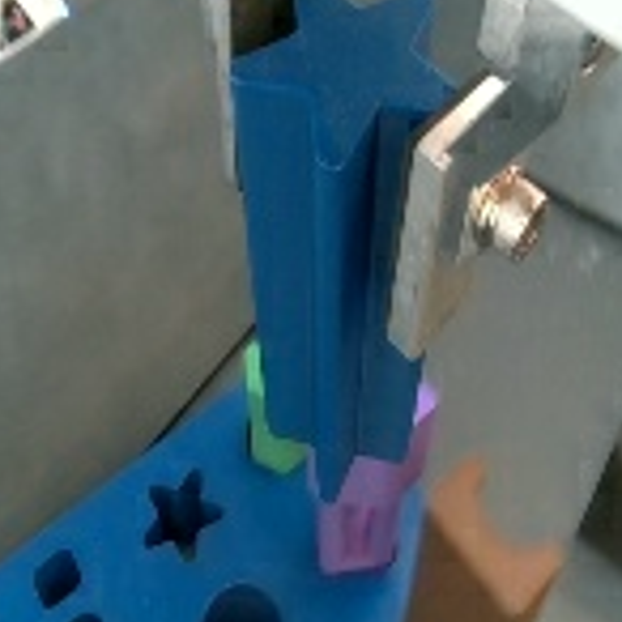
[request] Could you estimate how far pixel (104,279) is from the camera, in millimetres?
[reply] about 443 millimetres
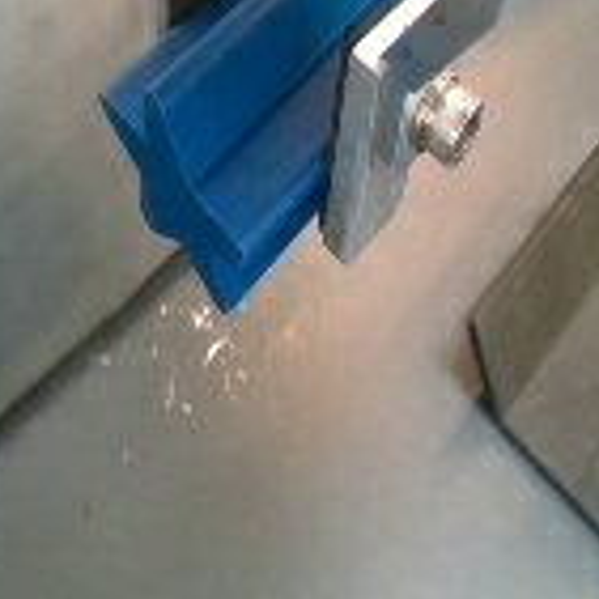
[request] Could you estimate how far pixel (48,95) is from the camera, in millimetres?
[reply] about 281 millimetres
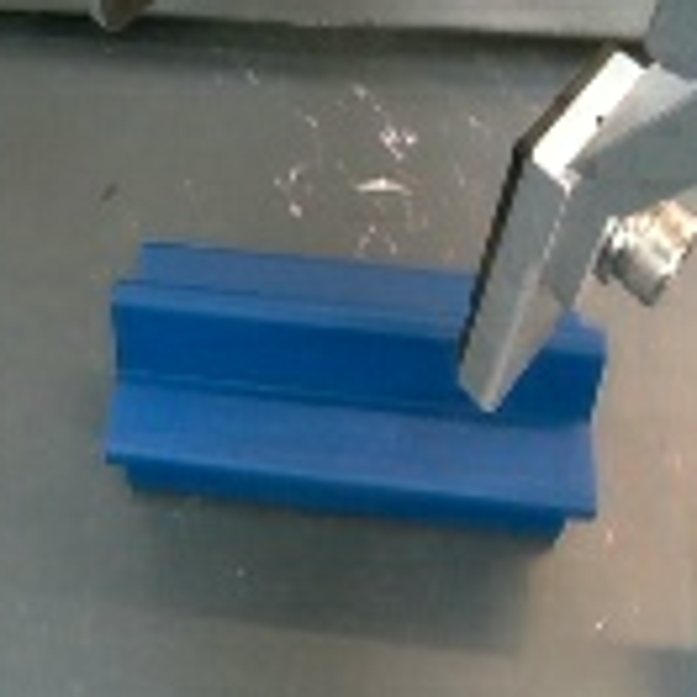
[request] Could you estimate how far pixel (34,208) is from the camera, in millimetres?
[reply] about 227 millimetres
